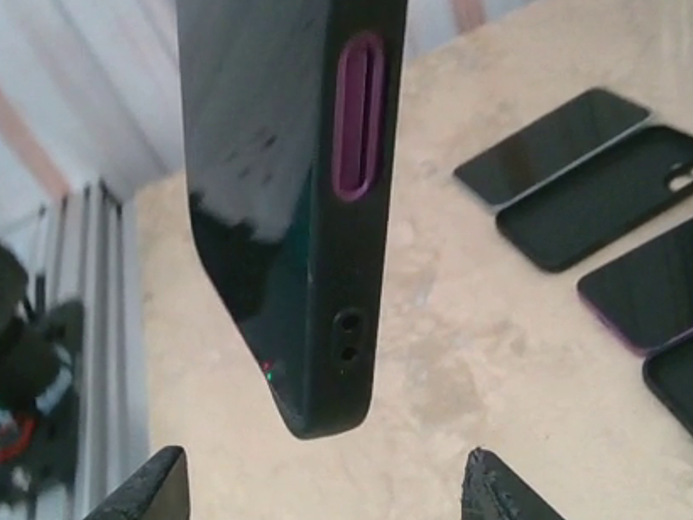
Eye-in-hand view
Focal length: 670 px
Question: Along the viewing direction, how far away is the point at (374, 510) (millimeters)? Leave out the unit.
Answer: 364

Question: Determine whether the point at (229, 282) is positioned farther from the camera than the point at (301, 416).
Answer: yes

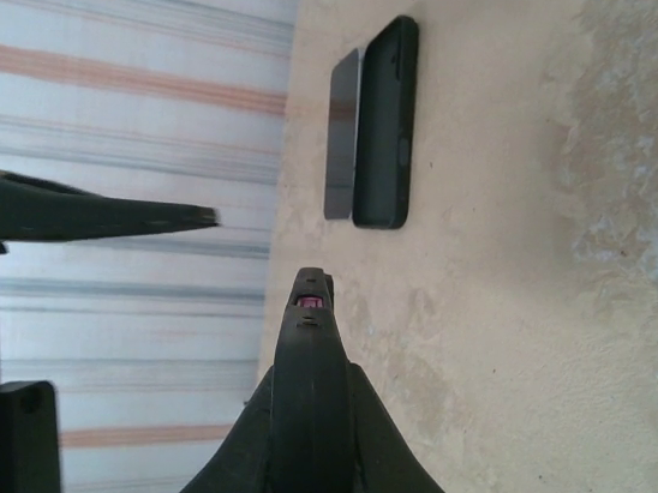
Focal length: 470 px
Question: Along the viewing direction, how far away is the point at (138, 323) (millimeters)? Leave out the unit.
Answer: 690

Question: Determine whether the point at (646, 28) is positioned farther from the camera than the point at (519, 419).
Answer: no

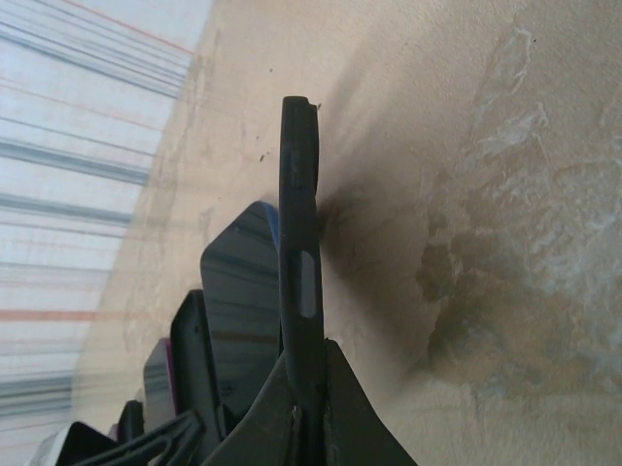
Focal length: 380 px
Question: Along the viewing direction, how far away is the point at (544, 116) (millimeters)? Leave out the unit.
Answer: 110

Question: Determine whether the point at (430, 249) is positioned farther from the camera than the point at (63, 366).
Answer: no

